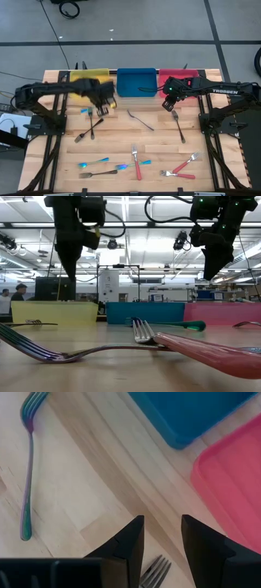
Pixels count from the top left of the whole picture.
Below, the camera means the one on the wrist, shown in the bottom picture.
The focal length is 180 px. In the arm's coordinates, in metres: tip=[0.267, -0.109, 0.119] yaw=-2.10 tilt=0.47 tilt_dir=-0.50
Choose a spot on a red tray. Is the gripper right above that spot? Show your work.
Red tray: at (248, 487)
Going straight down, the gripper lands at: (158, 515)
Offset right in the image ≈ 0.123 m
Offset up in the image ≈ 0.038 m
Image right, in the arm's axes = (cos(yaw), sin(yaw)) = (cos(-2.10), sin(-2.10)) = (-0.505, -0.863)
Image up, in the arm's axes = (-sin(yaw), cos(yaw)) = (0.863, -0.505)
Move = offset right * image right + offset up * image up = 0.123 * (-0.505, -0.863) + 0.038 * (0.863, -0.505) = (-0.029, -0.125) m
New position = tip + move = (0.267, -0.109) + (-0.029, -0.125) = (0.238, -0.234) m
Length of the move = sqrt((-0.029)^2 + (-0.125)^2) = 0.128 m
Lined up (within 0.02 m)? 0.128 >= 0.02, so no
